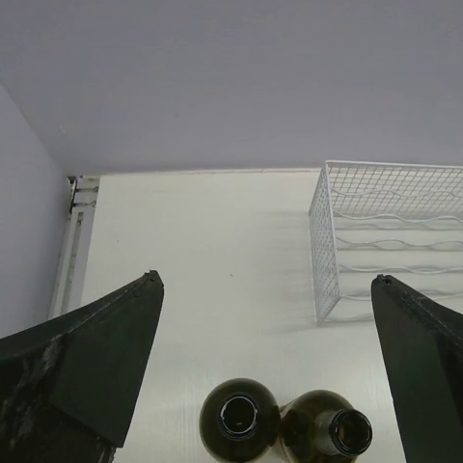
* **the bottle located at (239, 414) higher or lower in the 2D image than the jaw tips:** lower
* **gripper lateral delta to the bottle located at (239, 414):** 1 inch left
